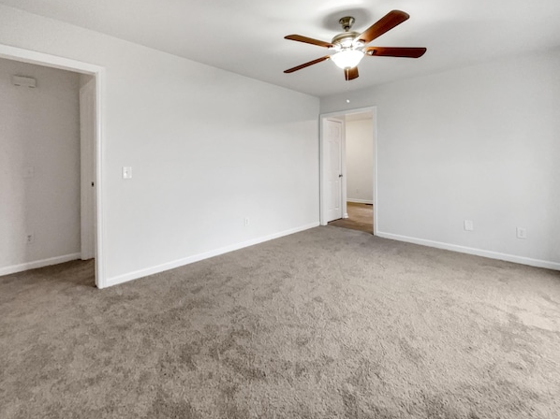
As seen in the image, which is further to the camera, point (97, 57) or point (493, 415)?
point (97, 57)

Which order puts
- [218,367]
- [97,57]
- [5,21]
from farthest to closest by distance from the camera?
[97,57] > [5,21] > [218,367]

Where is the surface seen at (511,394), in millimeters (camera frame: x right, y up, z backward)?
(1206, -962, -1546)

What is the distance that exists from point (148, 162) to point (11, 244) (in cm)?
189

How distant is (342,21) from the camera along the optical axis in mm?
2504

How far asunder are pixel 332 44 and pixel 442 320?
2.39m

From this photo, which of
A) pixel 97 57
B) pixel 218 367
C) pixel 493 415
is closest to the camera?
pixel 493 415

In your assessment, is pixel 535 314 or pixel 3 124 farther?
pixel 3 124

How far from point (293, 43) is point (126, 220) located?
2572mm

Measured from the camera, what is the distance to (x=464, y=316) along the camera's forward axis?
2.35 metres

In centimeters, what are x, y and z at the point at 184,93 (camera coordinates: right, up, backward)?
(-116, 141, -345)

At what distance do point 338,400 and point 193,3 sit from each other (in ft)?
9.53

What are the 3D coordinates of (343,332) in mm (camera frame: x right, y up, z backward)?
(457, -890, -2120)

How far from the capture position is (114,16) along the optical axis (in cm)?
244

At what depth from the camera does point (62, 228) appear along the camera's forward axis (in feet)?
12.2

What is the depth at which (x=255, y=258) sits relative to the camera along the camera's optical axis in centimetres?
382

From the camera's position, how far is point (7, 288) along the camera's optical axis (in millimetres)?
2870

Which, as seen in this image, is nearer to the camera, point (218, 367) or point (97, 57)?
point (218, 367)

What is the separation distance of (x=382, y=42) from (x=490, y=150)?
202 cm

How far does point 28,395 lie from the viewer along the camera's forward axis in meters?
1.52

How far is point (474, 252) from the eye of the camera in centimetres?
397

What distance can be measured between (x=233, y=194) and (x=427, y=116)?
10.00 feet

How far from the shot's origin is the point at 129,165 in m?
3.05
